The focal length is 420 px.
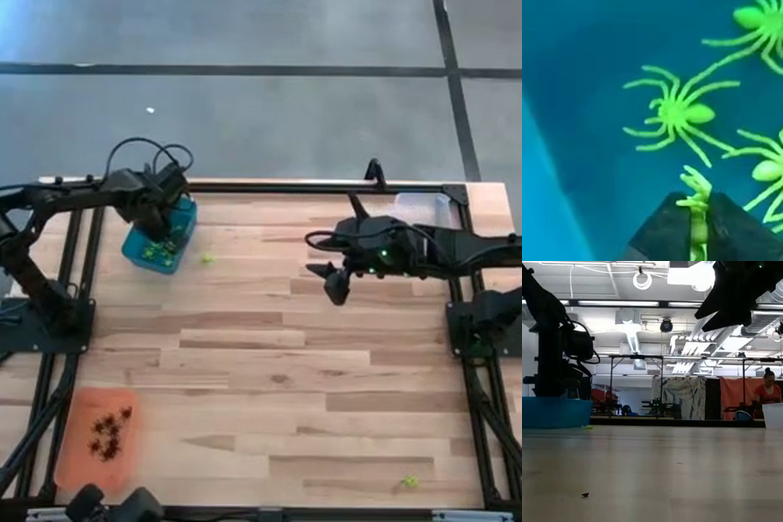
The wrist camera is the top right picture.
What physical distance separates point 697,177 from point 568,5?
63mm

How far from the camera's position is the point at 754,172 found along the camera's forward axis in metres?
0.122

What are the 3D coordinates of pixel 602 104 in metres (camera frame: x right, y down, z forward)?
(-0.015, -0.008, 0.126)

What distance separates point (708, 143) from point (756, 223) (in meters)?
0.042

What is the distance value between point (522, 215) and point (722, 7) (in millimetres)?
87

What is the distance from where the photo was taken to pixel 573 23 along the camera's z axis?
0.399 feet

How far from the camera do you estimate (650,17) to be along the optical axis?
0.388ft

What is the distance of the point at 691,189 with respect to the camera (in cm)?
12.7

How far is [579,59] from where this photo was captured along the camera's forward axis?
12.4cm

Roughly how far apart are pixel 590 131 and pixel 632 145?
14 mm

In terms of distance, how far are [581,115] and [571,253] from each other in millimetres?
46

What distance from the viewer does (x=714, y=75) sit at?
0.119 meters

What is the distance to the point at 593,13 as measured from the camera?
120mm

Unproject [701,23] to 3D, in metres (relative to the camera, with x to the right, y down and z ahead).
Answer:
(0.014, -0.030, 0.117)

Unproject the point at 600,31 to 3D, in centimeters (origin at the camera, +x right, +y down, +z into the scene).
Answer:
(-1.5, -2.9, 12.1)

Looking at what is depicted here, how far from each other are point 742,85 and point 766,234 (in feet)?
0.170

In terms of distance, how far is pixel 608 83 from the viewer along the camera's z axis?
0.124m

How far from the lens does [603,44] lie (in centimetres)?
12.2
